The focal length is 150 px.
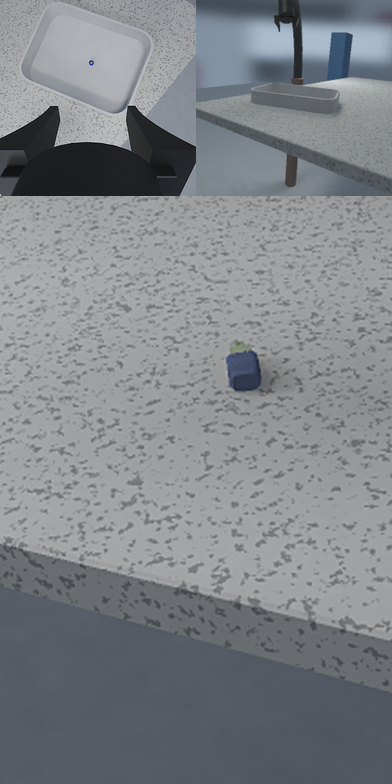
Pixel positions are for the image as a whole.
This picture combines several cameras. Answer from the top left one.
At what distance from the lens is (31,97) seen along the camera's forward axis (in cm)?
44.0

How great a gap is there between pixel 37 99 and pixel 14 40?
0.197 meters

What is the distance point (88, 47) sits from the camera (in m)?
0.438

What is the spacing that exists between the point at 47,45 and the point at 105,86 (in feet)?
0.700

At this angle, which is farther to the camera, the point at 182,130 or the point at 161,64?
the point at 182,130

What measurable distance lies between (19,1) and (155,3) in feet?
1.368

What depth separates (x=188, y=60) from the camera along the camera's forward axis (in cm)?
41.8

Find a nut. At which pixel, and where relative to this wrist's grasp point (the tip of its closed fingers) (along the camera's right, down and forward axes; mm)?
(91, 61), offset (-14, -119, 289)

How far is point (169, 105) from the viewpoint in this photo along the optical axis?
4.039 feet

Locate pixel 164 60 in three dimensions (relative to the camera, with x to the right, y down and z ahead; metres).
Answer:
(0.188, -0.106, 0.423)

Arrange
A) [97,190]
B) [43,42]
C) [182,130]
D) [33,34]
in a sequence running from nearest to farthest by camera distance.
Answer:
[97,190]
[33,34]
[43,42]
[182,130]

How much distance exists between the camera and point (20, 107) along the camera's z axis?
43.9cm

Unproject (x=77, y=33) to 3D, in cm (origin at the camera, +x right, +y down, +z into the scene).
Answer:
(-6.0, -19.1, 44.5)

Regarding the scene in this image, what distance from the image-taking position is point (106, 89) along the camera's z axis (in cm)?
42.4

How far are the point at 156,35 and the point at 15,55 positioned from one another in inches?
16.55

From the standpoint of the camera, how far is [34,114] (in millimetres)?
434

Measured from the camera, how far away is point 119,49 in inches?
16.99

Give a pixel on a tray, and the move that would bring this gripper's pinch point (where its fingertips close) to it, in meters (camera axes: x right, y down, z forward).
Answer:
(72, 51), offset (-0.069, -0.150, 0.300)
